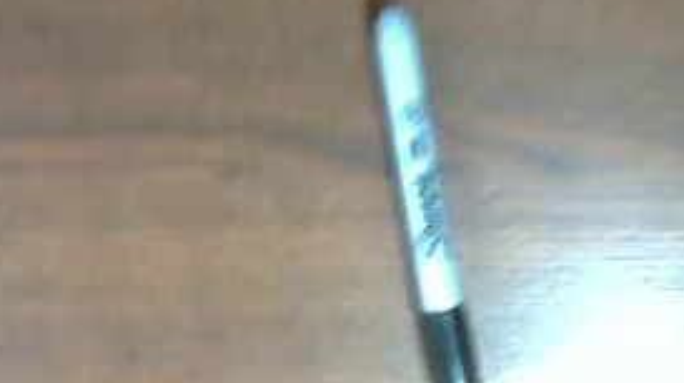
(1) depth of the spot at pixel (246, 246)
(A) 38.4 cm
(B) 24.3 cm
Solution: B
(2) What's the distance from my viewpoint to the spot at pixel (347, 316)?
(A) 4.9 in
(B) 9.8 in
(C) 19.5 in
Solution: B
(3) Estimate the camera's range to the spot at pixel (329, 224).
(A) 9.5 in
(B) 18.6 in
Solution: A
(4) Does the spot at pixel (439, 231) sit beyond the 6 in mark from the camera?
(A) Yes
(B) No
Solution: A
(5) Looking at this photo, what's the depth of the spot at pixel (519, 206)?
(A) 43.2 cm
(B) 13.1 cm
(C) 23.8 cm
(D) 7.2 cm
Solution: C
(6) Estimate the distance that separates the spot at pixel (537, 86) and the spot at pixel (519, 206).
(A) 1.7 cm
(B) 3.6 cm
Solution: B
